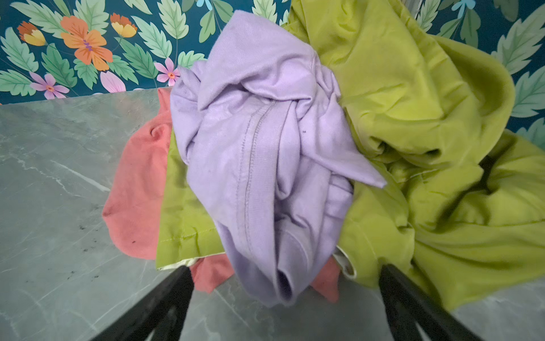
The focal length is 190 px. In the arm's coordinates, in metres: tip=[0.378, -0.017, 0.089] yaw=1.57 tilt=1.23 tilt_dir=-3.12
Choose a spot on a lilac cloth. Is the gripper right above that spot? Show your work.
Lilac cloth: pixel (269, 154)
Going straight down, the gripper lands at: (282, 273)
Error right in the picture ~ -0.008 m
Error up in the picture ~ 0.065 m
Picture right, in the arm's axes = (cos(yaw), sin(yaw)) = (cos(1.57), sin(1.57)) = (0.001, 1.000)
Picture up, in the arm's axes = (-sin(yaw), cos(yaw)) = (-1.000, 0.001)
Move = error right * picture right + error up * picture up = -0.008 * (0.001, 1.000) + 0.065 * (-1.000, 0.001) = (-0.065, -0.008) m
Target = tip + move = (0.378, -0.017) + (-0.065, -0.008) = (0.313, -0.025) m
Distance to move = sqrt((-0.065)**2 + (-0.008)**2) = 0.065 m
Lined up (within 0.02 m)? 0.065 >= 0.02, so no
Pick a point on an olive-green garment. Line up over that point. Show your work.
Olive-green garment: pixel (453, 222)
Going straight down, the gripper lands at: (282, 273)
Error right in the picture ~ 0.105 m
Error up in the picture ~ 0.028 m
Picture right, in the arm's axes = (cos(yaw), sin(yaw)) = (cos(1.57), sin(1.57)) = (0.001, 1.000)
Picture up, in the arm's axes = (-sin(yaw), cos(yaw)) = (-1.000, 0.001)
Move = error right * picture right + error up * picture up = 0.105 * (0.001, 1.000) + 0.028 * (-1.000, 0.001) = (-0.028, 0.105) m
Target = tip + move = (0.378, -0.017) + (-0.028, 0.105) = (0.350, 0.088) m
Distance to move = sqrt((-0.028)**2 + 0.105**2) = 0.109 m
Lined up before moving (within 0.02 m)? 0.109 >= 0.02, so no
